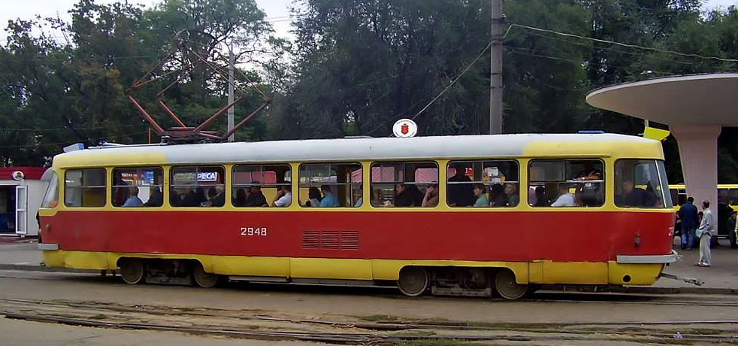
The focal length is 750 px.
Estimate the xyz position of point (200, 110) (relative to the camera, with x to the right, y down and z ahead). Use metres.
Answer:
(-10.53, -3.87, 47.00)

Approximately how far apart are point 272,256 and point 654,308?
6.27 m

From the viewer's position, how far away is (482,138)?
12141mm

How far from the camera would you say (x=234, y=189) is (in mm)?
13492

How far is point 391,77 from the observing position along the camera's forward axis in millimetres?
37063

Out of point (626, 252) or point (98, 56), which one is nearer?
point (626, 252)

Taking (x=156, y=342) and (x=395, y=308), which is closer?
(x=156, y=342)

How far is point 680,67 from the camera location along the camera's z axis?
36688 mm

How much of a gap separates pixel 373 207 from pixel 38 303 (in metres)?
5.68

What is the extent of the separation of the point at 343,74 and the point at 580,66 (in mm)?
12383

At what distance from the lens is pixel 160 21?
184 ft

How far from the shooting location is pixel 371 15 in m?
37.5

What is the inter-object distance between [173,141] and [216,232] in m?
2.39

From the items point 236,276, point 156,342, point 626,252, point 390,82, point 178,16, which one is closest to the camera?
point 156,342

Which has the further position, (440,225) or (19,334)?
(440,225)

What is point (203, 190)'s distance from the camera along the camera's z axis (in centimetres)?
1377

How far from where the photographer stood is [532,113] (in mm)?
38844

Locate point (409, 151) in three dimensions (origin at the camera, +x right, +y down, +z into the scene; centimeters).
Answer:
(67, -35, 1238)

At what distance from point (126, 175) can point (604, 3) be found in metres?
34.2

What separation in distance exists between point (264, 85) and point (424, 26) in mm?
18597

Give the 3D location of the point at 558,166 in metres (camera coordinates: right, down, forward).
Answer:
(2.96, -0.10, 11.74)

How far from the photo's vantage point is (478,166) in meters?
12.1

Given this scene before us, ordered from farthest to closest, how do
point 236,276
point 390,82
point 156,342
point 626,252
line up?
point 390,82 → point 236,276 → point 626,252 → point 156,342
